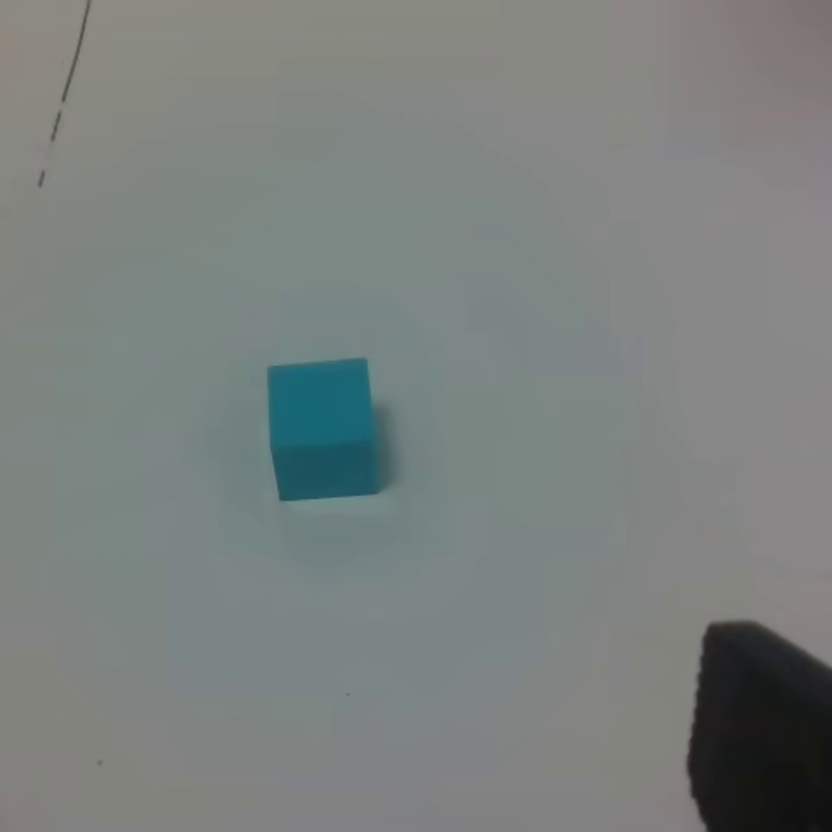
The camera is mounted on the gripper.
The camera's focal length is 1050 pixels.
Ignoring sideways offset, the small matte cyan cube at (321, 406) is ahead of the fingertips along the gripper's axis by 11 inches.
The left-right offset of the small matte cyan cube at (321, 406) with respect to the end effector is 1 inch right.
